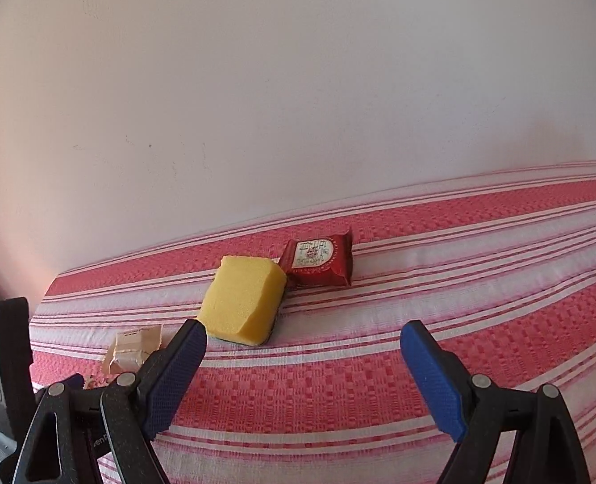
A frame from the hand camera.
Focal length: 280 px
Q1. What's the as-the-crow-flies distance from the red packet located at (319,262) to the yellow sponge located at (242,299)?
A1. Roughly 6.9 cm.

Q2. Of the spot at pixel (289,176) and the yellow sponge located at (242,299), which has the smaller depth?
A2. Looks like the yellow sponge located at (242,299).

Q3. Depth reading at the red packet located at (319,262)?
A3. 22.1 cm from the camera.

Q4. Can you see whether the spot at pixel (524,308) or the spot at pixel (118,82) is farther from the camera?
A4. The spot at pixel (118,82) is deeper.

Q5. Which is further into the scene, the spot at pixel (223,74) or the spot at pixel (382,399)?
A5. The spot at pixel (223,74), I'd say.

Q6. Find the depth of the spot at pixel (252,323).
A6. It's roughly 18.4 cm from the lens.

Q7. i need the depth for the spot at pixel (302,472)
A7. About 12.0 cm.

